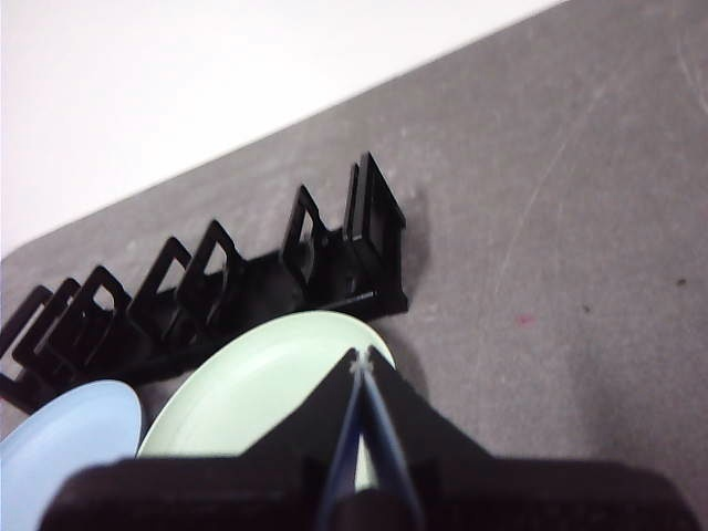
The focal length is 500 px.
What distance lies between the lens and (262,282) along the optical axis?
18.91 inches

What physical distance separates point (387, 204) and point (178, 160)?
57.2 cm

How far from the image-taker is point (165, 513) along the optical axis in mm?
52

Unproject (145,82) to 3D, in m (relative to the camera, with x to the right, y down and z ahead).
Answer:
(-0.342, -0.286, 0.790)

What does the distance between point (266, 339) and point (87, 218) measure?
698 millimetres

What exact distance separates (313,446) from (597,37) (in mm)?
612

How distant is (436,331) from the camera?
1.151 feet

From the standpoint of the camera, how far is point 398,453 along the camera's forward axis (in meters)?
0.08

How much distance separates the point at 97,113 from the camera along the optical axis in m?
0.82

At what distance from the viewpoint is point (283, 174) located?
0.68m

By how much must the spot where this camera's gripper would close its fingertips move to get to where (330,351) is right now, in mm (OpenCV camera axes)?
(-24, 39, 238)

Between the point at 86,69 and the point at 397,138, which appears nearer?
the point at 397,138

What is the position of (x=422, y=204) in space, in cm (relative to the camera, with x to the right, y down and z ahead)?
(5.6, -5.7, 47.5)

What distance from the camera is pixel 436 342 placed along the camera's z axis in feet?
1.13

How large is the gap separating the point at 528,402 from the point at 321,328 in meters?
0.16

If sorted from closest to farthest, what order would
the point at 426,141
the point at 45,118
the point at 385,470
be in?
1. the point at 385,470
2. the point at 426,141
3. the point at 45,118

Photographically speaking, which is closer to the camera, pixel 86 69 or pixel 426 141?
pixel 426 141

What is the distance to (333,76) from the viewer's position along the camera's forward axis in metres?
0.78

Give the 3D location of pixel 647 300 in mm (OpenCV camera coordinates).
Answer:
(167, 21, 294)

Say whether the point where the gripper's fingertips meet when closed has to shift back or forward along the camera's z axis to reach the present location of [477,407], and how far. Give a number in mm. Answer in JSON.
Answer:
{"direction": "forward", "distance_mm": 161}

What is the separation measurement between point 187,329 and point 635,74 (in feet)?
1.56

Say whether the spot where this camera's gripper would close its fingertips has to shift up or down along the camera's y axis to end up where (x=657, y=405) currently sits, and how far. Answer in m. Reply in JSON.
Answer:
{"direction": "down", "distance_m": 0.045}

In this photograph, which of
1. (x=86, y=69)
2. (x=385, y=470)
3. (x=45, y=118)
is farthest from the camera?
(x=45, y=118)

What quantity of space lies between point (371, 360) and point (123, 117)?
0.85 meters

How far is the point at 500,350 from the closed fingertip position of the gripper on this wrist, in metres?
0.20

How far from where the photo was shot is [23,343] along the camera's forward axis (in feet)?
1.47

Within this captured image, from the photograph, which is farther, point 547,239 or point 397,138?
point 397,138
